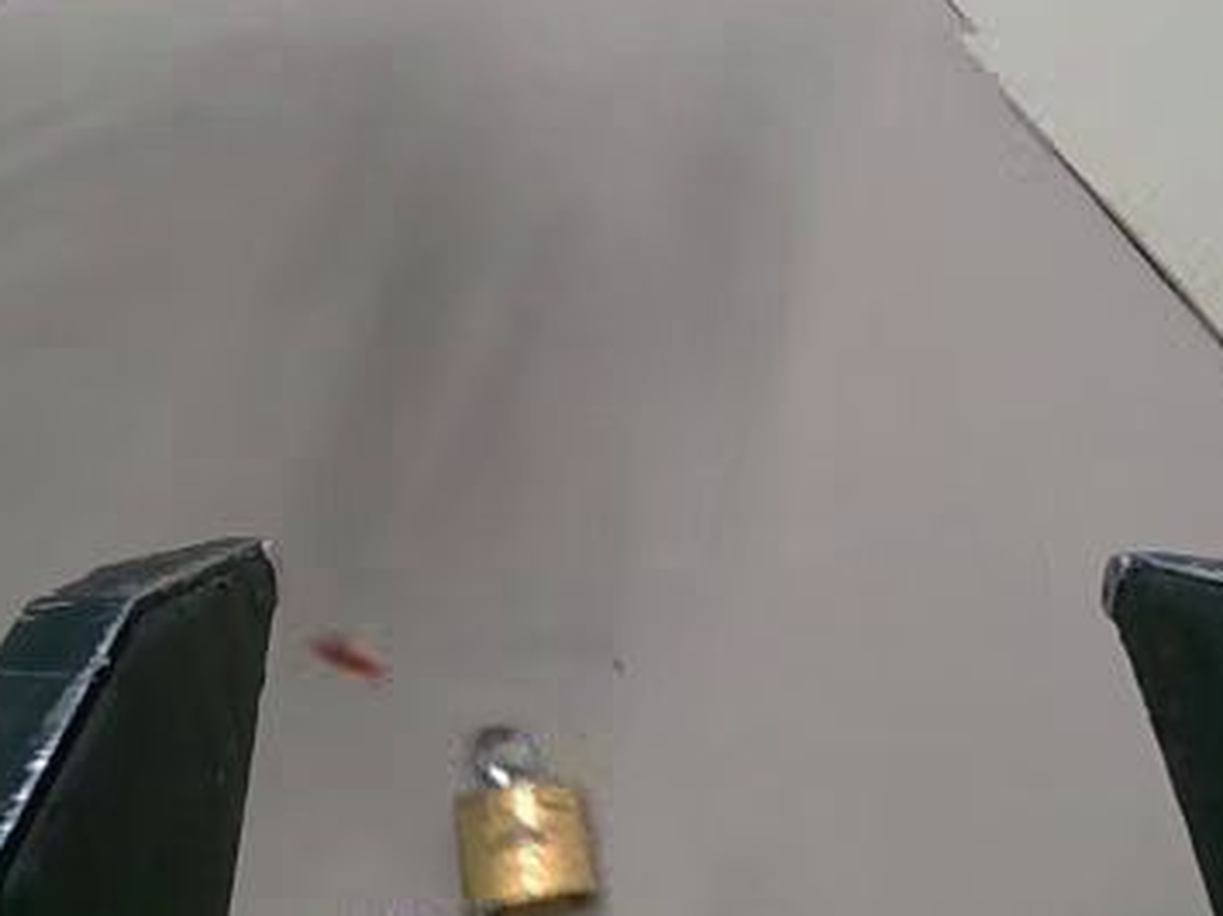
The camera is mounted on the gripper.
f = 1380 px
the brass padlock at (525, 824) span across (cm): 2.2
